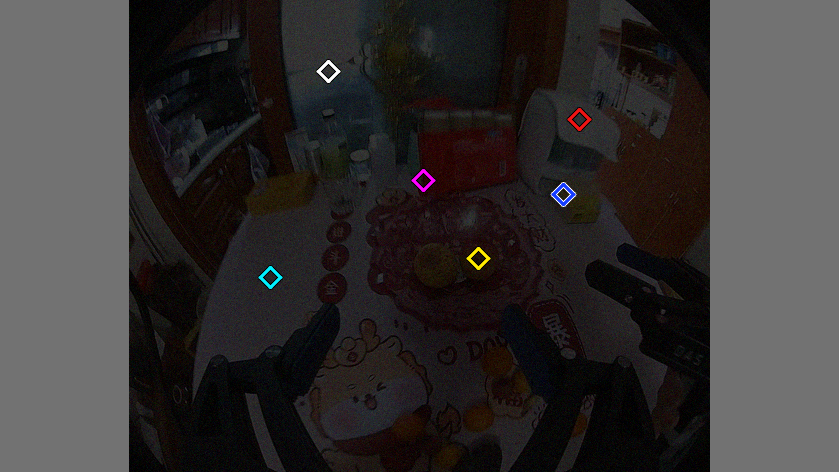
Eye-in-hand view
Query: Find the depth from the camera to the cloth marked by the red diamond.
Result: About 371 mm
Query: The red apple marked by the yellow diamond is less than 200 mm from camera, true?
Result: No
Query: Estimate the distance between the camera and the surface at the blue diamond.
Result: About 493 mm
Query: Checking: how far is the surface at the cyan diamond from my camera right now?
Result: About 366 mm
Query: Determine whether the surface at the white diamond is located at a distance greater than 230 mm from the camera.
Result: Yes
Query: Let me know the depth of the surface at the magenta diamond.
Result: About 500 mm
